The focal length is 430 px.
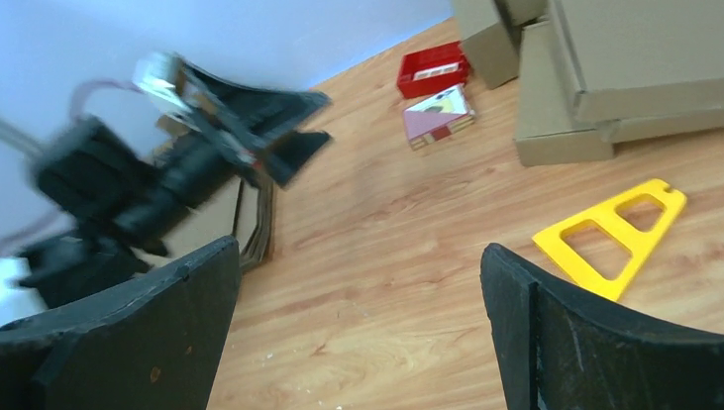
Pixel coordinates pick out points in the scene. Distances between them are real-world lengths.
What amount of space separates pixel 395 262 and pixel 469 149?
0.173 m

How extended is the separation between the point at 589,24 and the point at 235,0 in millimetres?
538

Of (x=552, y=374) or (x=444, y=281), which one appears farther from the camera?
(x=444, y=281)

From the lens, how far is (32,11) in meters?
0.699

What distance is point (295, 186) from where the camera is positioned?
2.219 ft

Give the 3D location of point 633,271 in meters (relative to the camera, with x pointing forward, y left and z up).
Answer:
(0.358, -0.234, -0.058)

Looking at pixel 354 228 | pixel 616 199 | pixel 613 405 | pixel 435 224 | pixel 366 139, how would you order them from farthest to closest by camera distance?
1. pixel 366 139
2. pixel 354 228
3. pixel 435 224
4. pixel 616 199
5. pixel 613 405

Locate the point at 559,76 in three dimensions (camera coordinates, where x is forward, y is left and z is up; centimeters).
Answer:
(44.9, -21.4, 13.9)

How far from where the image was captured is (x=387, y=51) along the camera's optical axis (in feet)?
2.420

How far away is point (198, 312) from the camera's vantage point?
117 millimetres

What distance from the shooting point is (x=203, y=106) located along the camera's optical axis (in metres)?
0.387

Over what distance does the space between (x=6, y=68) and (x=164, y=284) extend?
3.115 feet

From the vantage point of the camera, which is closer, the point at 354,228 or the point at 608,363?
the point at 608,363

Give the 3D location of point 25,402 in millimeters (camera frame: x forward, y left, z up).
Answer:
(63, 48, -28)

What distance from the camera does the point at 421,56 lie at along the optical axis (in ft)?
2.080

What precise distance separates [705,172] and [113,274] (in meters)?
0.532

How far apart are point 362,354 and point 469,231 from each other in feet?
0.596

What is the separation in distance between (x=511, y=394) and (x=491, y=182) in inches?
15.98

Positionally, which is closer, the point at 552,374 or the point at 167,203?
the point at 552,374

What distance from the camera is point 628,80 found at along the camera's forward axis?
1.132ft

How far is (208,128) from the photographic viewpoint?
14.83 inches

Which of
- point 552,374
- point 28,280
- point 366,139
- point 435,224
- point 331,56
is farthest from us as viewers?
point 331,56

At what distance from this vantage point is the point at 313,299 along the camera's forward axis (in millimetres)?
546
